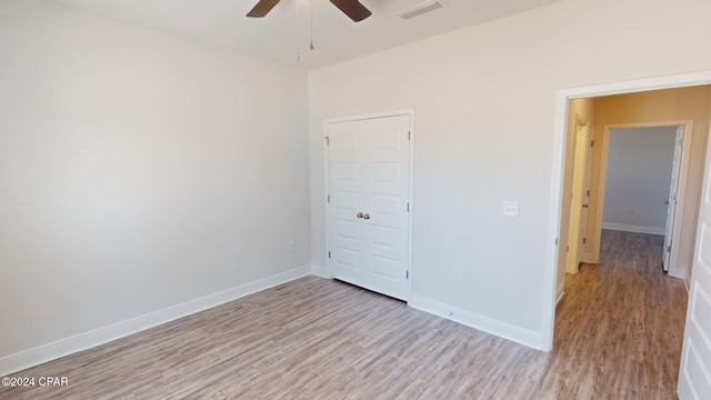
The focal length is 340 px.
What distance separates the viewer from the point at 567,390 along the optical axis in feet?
7.72

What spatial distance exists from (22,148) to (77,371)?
175 centimetres

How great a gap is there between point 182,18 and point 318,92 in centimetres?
188

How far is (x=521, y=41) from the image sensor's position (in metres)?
2.79

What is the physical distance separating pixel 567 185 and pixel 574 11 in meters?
1.81

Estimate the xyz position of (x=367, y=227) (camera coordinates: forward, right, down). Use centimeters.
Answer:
(417, 14, 34)

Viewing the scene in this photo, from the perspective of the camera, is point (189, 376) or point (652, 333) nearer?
point (189, 376)

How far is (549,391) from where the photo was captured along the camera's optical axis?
7.70 feet

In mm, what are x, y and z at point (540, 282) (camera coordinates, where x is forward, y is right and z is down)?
(2854, 1572, 703)

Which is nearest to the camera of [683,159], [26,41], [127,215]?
[26,41]

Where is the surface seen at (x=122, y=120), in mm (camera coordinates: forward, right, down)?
(2992, -2074, -708)

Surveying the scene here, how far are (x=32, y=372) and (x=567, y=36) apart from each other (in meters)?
4.83

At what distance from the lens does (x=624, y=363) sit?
2643mm

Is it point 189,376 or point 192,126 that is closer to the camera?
point 189,376

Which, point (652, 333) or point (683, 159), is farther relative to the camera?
point (683, 159)

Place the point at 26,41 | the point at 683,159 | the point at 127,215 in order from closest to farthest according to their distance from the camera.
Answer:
the point at 26,41
the point at 127,215
the point at 683,159

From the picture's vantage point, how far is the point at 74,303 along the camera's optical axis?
2.84 meters

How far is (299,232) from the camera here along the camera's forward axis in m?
4.62

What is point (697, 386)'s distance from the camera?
6.31 feet

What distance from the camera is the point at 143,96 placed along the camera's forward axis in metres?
3.10

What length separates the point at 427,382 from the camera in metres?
2.45

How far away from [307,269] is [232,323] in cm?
154

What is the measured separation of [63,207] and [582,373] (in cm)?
428
